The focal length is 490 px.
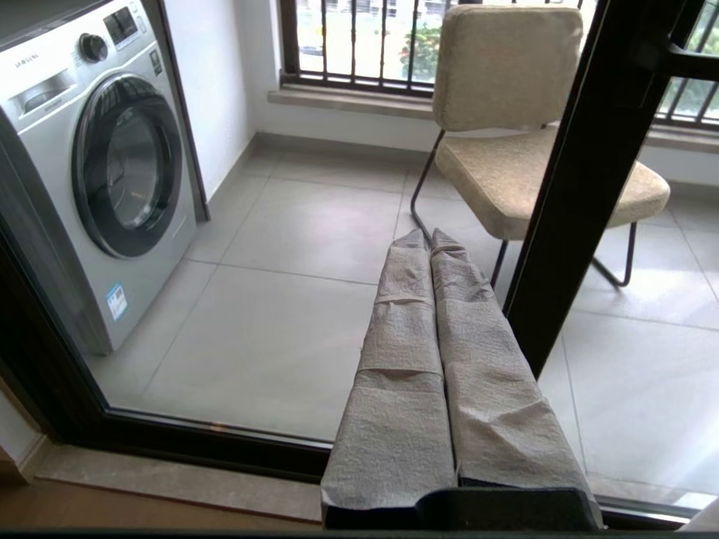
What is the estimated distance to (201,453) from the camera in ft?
3.884

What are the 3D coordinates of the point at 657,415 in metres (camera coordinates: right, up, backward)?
(0.841, -0.413, -1.321)

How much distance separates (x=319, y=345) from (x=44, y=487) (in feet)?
2.439

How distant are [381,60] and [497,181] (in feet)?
3.055

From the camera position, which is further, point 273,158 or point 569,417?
point 273,158

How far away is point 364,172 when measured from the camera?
215.2 cm

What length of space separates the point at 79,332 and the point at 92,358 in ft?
0.362

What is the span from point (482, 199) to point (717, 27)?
4.091 ft

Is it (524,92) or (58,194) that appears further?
(524,92)

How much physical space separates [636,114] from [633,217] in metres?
1.091

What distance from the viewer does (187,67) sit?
1610 millimetres

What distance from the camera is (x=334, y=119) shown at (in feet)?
7.088

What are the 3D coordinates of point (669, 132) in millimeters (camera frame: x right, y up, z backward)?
(1271, 559, -1945)

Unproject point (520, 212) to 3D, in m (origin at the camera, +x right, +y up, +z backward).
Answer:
(0.443, 0.152, -1.330)

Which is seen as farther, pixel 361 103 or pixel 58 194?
pixel 361 103

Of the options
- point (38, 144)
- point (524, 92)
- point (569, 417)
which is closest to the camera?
point (38, 144)

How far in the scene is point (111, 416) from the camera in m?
1.210

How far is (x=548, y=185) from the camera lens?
1.856ft

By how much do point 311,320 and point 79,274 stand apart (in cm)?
64.7

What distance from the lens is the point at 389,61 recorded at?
2.072m

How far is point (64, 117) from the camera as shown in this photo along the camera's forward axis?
3.591ft

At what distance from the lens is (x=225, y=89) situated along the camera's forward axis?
1.905m

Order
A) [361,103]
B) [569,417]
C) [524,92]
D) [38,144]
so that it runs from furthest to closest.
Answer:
[361,103] > [524,92] > [569,417] > [38,144]
